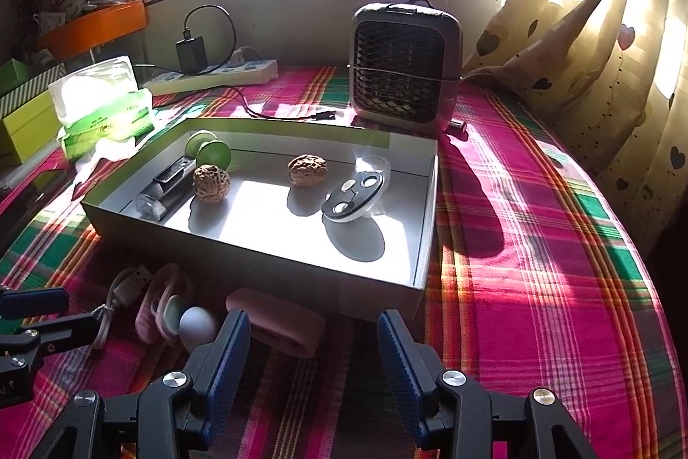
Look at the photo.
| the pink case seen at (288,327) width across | 2.2 cm |
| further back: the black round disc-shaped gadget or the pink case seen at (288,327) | The black round disc-shaped gadget |
